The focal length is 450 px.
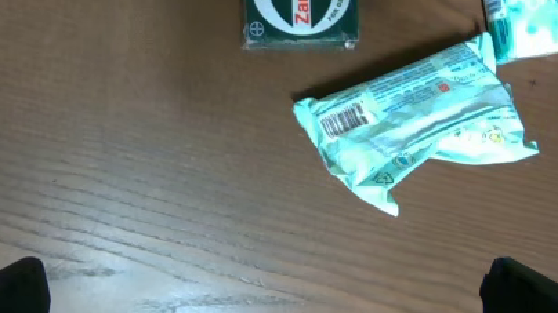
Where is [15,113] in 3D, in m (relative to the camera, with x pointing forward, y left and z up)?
(0.238, 0.144, 0.023)

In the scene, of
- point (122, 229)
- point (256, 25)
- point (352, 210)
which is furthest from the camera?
point (352, 210)

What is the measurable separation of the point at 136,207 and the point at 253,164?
7.1 cm

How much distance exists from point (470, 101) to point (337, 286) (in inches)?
5.23

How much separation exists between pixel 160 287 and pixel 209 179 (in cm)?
6.8

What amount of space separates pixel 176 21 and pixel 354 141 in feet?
0.393

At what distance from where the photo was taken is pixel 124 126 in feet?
0.815

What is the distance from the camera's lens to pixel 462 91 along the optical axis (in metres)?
0.244

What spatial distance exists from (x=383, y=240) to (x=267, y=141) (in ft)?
0.311

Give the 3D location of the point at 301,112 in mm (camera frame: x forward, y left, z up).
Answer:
(255, -13, 25)

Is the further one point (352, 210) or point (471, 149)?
point (352, 210)

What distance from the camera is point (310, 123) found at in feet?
0.829

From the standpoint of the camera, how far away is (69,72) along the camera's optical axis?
0.240 m

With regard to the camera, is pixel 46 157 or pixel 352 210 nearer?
pixel 46 157

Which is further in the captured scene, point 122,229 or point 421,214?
point 421,214

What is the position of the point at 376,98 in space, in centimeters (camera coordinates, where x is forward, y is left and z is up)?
(24.7, -5.3, 3.2)

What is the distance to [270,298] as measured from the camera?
0.894ft

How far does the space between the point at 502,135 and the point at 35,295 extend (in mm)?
231

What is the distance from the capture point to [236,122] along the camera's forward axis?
0.259 metres

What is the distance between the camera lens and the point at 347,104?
246 mm

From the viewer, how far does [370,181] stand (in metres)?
0.240

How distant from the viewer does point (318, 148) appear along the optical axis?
25.3cm

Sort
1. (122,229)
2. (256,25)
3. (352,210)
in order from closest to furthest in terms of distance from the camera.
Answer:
(256,25) → (122,229) → (352,210)
